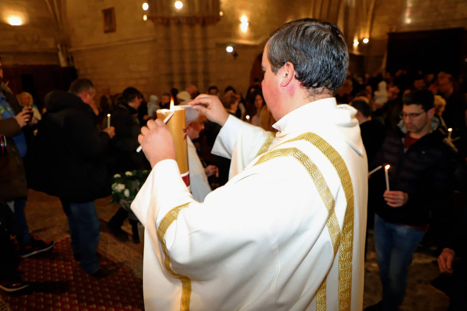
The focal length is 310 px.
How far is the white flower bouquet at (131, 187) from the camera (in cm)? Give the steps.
Edge pixels: (112, 177), (147, 177)
True size ≈ 30.7 cm
Size in pixels = 147 - 112 = 35 px
Depth = focal length · true size / size in pixels = 310 · 30.7 / 35 = 271.9 cm
